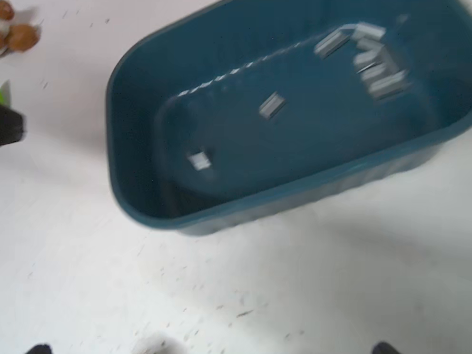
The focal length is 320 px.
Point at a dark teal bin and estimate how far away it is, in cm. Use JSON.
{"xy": [192, 82], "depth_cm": 30.6}
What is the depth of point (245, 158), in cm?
26.8
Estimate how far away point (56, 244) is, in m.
0.297
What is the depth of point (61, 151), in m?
0.343
